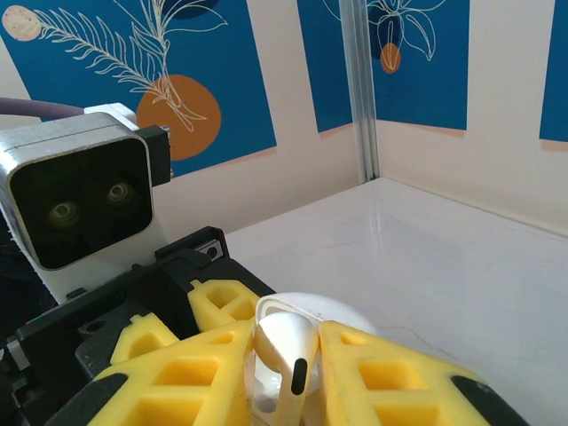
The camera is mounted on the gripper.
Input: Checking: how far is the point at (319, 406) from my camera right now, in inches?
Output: 3 in.
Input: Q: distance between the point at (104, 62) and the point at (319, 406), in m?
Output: 0.68 m.
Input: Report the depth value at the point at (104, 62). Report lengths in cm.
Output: 60 cm.
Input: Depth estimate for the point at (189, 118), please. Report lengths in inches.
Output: 27 in.
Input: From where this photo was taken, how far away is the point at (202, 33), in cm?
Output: 65 cm.
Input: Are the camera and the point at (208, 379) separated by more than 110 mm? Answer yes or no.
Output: No.
